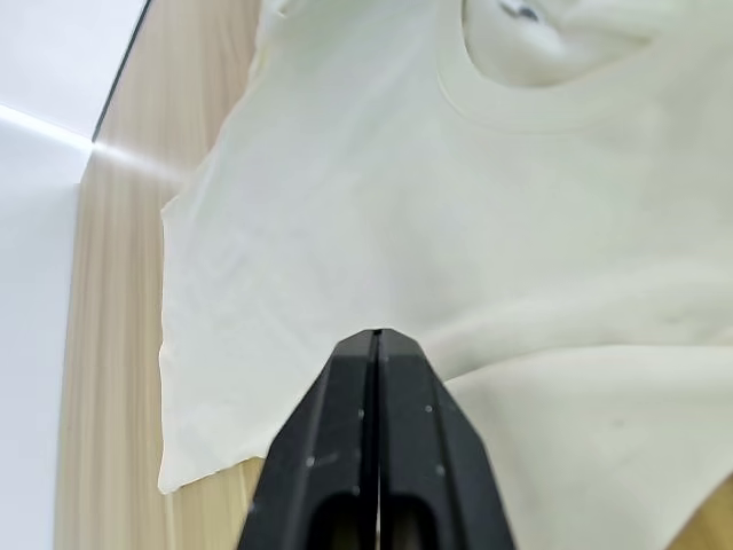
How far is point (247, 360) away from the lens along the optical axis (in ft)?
0.832

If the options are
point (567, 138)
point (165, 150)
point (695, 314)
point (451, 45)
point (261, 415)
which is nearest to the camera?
point (695, 314)

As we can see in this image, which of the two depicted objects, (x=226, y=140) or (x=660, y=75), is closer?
(x=660, y=75)

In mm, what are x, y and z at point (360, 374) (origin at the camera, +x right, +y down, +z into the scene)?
(-3, 15, 71)

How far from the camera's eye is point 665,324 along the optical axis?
10.3 cm

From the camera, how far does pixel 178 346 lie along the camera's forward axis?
33.3 centimetres

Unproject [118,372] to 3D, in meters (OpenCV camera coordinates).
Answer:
(-0.312, 0.090, 0.426)

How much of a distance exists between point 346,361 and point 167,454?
0.320 m

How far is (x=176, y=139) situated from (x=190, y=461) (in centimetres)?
35.8

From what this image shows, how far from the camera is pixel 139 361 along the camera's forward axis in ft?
1.287

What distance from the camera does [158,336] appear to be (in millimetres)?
366

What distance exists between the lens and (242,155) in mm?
297

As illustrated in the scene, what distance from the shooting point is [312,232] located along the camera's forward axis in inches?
8.90

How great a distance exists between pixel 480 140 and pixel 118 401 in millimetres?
474

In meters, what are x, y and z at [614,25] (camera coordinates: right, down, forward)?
(0.088, -0.099, 0.124)

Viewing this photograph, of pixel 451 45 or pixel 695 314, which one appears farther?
pixel 451 45

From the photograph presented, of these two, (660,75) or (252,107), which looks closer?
(660,75)

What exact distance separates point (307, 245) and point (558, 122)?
15.1 cm

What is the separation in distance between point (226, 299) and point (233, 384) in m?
0.070

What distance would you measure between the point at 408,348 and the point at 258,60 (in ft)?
1.061

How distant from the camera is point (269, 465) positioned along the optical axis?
0.059 m

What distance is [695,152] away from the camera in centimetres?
10.5

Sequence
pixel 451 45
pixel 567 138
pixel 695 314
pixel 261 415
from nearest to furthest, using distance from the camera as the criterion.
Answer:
1. pixel 695 314
2. pixel 567 138
3. pixel 451 45
4. pixel 261 415
